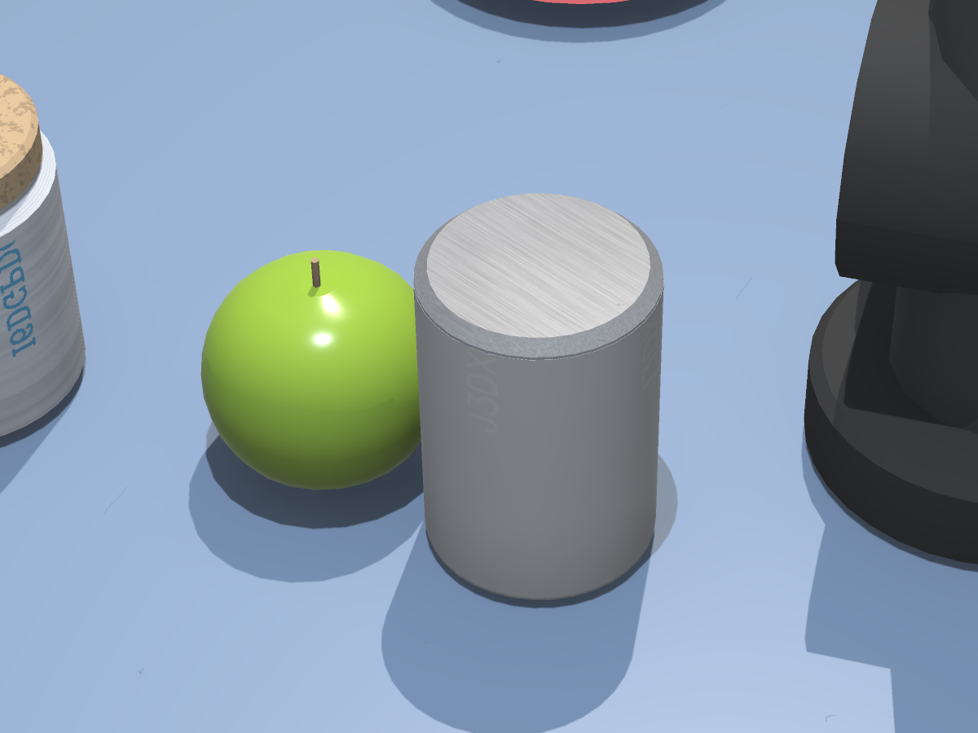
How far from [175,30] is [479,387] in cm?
34.5

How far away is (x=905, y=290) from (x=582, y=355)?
0.127 meters

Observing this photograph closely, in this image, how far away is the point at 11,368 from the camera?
881 mm

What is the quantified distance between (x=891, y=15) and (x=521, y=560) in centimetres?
19.9

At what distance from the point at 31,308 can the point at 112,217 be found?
4.78 inches

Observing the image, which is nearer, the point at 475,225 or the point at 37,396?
the point at 475,225

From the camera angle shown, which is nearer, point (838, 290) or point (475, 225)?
point (475, 225)

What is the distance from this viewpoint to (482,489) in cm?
81.4

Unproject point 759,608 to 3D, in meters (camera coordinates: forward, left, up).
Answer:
(0.841, -0.084, -0.076)

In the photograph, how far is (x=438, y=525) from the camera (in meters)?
0.844

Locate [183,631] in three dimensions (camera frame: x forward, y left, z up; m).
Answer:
(0.838, 0.095, -0.082)

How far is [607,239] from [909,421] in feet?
0.400

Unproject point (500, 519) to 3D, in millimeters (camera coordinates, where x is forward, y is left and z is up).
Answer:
(819, -4, -46)

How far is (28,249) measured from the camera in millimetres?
860

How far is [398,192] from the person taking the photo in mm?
997

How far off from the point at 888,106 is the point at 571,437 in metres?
0.133

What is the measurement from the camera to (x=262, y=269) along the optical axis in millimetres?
864

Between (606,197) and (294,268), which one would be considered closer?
(294,268)

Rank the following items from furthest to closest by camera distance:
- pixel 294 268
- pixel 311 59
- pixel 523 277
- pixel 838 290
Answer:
pixel 311 59 → pixel 838 290 → pixel 294 268 → pixel 523 277

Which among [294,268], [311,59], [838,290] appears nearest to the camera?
[294,268]

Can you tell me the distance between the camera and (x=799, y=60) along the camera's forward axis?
105.4 cm

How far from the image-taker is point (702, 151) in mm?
1012

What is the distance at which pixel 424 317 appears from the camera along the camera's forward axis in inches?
31.07
